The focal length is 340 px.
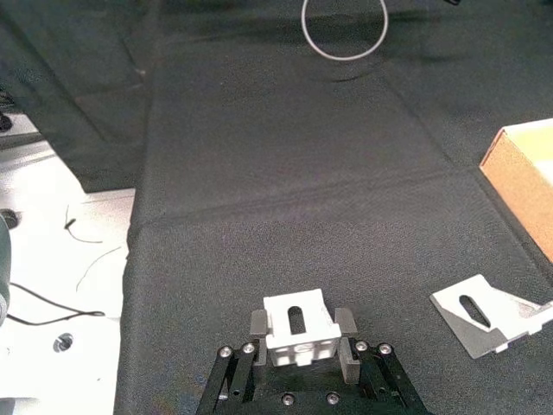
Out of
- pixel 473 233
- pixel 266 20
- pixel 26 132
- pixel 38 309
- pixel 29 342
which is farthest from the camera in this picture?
pixel 26 132

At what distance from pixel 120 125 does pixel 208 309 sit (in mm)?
1001

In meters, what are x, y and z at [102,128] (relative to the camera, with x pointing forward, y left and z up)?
(1.044, 0.535, 0.246)

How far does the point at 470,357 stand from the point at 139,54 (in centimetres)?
96.6

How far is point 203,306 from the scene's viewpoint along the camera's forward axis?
0.210 meters

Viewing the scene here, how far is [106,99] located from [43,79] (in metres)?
0.154

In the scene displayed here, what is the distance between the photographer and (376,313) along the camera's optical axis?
0.203 meters

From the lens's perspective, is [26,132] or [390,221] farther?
[26,132]

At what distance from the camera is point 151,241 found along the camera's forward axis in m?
0.240

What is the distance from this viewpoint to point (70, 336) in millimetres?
660

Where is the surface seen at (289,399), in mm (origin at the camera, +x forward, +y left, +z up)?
(104, -4, -59)

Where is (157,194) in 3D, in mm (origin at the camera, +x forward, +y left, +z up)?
(265, 92, 10)

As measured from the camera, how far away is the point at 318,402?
4.16 inches

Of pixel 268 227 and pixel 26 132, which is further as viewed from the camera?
pixel 26 132

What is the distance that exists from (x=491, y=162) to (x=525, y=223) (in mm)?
51

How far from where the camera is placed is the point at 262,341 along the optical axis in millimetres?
146

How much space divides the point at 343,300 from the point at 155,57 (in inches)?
13.45

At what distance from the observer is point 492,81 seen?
1.106 ft

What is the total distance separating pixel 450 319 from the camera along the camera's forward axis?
19.2 centimetres

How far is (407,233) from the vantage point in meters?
0.236

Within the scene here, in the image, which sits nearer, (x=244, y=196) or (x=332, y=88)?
(x=244, y=196)

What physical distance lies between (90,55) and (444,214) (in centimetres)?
94.7

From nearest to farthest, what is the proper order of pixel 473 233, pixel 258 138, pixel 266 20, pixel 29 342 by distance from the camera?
1. pixel 473 233
2. pixel 258 138
3. pixel 266 20
4. pixel 29 342
